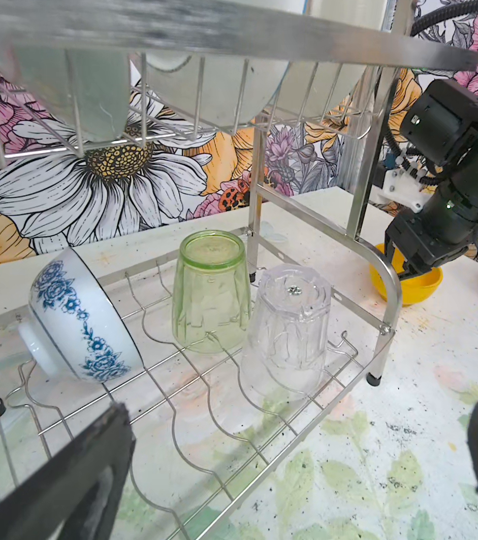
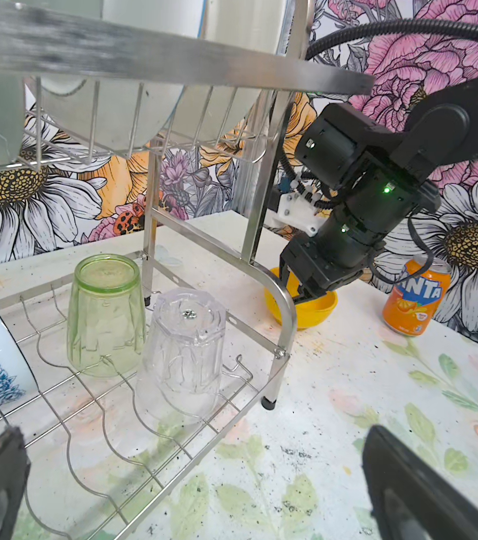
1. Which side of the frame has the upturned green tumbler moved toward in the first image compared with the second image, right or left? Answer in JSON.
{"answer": "right"}
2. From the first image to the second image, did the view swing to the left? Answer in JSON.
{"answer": "no"}
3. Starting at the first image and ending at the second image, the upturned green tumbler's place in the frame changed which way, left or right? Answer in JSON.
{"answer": "left"}
